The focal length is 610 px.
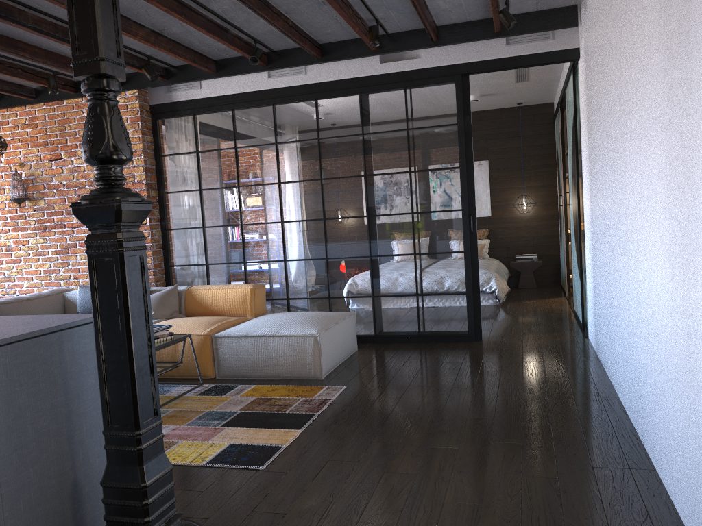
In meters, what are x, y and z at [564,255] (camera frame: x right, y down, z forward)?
(2.76, -0.15, 7.85)

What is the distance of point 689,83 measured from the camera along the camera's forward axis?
184 cm

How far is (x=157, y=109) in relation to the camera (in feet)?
20.0

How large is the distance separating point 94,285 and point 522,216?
808 cm

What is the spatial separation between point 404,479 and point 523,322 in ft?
12.9

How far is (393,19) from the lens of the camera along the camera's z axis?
4.83 metres

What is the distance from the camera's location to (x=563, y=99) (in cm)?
717

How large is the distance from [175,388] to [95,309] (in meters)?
2.53

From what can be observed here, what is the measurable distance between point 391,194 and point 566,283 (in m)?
3.47

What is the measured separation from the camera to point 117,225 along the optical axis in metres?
2.04

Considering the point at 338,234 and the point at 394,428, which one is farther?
the point at 338,234

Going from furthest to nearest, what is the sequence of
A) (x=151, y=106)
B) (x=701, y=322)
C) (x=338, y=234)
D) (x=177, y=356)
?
(x=151, y=106) → (x=338, y=234) → (x=177, y=356) → (x=701, y=322)

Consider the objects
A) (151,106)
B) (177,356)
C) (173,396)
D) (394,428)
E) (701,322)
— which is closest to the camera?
(701,322)

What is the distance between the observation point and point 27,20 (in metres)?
4.16

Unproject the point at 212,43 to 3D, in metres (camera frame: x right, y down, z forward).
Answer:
(-1.17, -1.89, 5.14)

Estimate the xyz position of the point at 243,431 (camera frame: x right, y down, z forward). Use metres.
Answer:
(-0.60, 0.93, 3.42)

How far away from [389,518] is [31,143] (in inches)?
227

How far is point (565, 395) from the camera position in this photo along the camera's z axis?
372 cm

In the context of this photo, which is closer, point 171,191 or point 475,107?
point 171,191

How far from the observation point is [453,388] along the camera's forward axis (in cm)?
403

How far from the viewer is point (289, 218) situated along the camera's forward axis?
5847 mm

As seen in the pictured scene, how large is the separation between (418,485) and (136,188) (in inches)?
179
